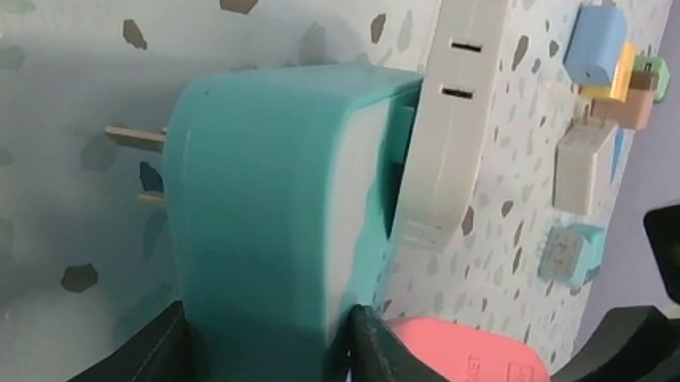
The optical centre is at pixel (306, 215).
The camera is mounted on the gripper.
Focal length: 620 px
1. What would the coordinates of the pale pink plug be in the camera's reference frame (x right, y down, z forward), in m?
(0.053, 0.042, 0.169)
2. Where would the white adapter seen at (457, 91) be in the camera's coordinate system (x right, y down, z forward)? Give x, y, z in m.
(0.035, -0.028, 0.142)
